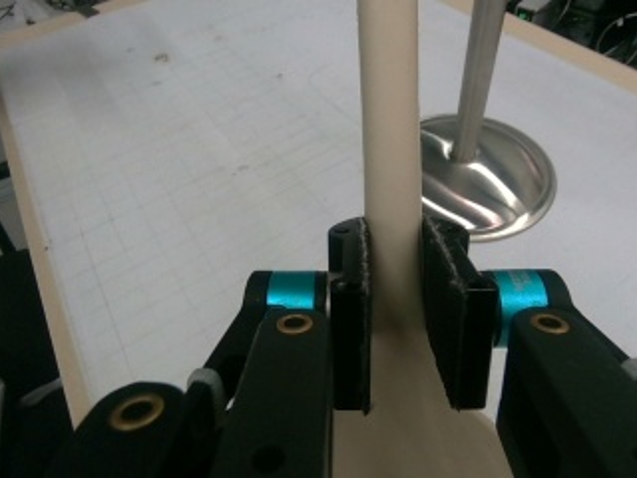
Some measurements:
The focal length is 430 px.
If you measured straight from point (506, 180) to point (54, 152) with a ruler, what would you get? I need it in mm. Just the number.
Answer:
405
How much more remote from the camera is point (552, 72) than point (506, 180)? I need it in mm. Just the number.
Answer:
97
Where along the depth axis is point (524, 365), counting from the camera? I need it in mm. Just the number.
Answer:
62
